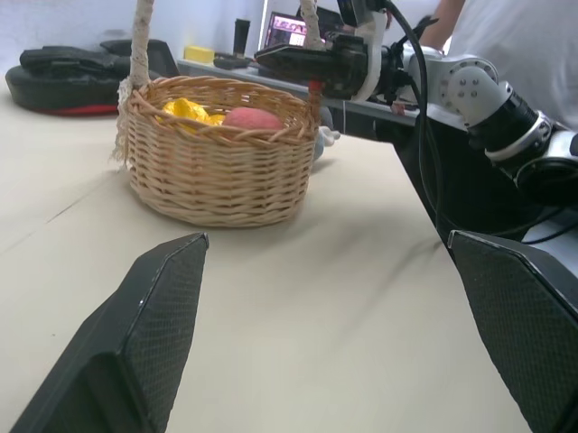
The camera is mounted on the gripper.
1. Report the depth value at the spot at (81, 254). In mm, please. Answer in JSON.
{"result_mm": 267}
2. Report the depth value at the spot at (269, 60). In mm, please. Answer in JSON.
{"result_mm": 306}
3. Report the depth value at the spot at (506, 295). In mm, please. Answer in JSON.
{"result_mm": 76}
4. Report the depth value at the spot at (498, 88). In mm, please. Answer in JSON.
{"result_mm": 334}
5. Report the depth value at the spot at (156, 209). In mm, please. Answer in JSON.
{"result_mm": 324}
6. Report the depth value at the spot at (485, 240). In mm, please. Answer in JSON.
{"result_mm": 86}
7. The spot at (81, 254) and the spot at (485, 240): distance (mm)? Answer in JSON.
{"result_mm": 274}
